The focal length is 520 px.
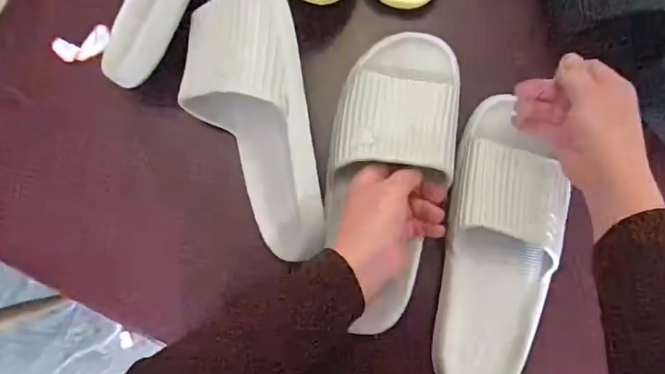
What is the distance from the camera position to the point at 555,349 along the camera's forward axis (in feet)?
1.577

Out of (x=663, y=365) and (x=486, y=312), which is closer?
(x=663, y=365)

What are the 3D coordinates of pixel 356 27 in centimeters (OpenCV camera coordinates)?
(2.6, -16.3, 53.3)

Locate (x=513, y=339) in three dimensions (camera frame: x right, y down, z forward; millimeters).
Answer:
(172, 144, 471)

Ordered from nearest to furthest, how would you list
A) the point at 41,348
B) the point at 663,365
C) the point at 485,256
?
the point at 663,365 → the point at 485,256 → the point at 41,348

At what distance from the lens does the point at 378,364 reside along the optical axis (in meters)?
0.463

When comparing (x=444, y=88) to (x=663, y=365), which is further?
(x=444, y=88)

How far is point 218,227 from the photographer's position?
1.620 feet

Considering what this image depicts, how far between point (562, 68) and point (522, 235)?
14.5 cm

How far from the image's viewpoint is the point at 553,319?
0.485 meters

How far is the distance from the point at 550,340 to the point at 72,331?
113.6 cm

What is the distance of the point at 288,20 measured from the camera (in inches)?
16.69

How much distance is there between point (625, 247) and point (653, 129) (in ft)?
0.567

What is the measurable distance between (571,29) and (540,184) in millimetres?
157

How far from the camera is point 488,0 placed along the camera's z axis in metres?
0.504

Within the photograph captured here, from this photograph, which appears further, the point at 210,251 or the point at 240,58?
the point at 210,251

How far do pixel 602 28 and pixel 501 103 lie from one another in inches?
4.48

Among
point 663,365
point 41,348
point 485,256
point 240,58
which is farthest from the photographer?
point 41,348

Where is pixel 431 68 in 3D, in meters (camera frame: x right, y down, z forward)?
(0.098, -0.115, 0.499)

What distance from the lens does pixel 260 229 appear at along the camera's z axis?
484 mm

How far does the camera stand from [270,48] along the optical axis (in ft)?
1.369

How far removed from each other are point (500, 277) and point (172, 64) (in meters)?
0.351

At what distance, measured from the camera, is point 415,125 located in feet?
1.473
